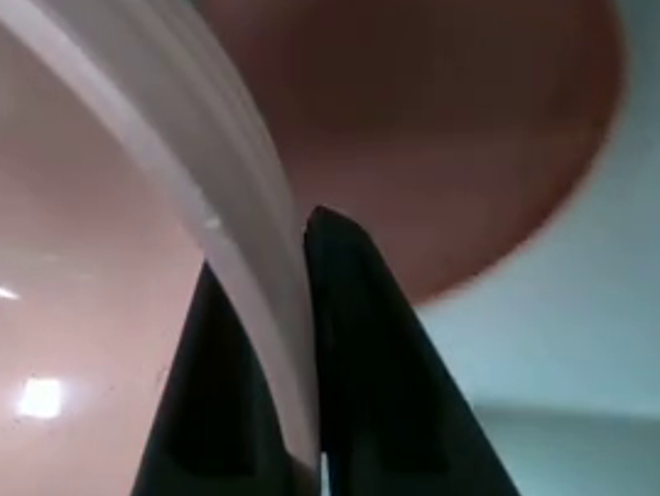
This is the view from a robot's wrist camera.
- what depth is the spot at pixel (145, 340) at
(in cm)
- 14.6 cm
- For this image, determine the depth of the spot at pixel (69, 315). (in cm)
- 15.0 cm
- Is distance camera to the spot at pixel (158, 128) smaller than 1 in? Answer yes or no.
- No
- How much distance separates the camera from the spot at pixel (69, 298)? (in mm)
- 150 mm
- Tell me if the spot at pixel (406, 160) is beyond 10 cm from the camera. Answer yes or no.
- Yes
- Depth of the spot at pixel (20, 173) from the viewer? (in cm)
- 14.1 cm
